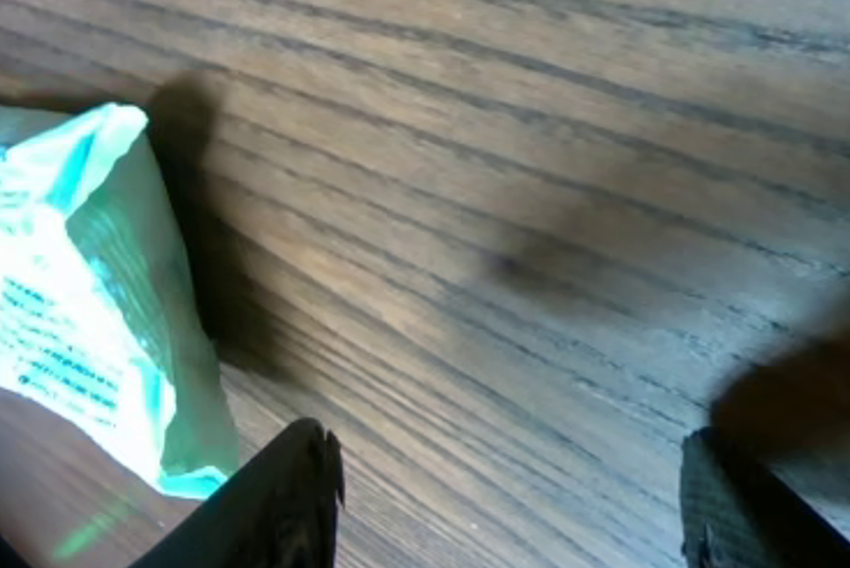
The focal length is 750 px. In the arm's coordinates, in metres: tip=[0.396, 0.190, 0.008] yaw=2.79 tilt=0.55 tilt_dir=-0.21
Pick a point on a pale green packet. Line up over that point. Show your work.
Pale green packet: at (49, 221)
Going straight down, the gripper lands at: (582, 391)
Error right in the image ≈ -0.088 m
Error up in the image ≈ 0.011 m
Image right, in the arm's axes = (cos(yaw), sin(yaw)) = (cos(2.79), sin(2.79)) = (-0.939, 0.344)
Image up, in the arm's axes = (-sin(yaw), cos(yaw)) = (-0.344, -0.939)
Move = error right · image right + error up · image up = -0.088 · (-0.939, 0.344) + 0.011 · (-0.344, -0.939) = (0.079, -0.041) m
Goal = tip + move = (0.396, 0.190) + (0.079, -0.041) = (0.475, 0.149) m
Distance to move = √(0.079² + (-0.041)²) = 0.089 m
Lined up already (within 0.02 m)? 0.089 ≥ 0.02, so no
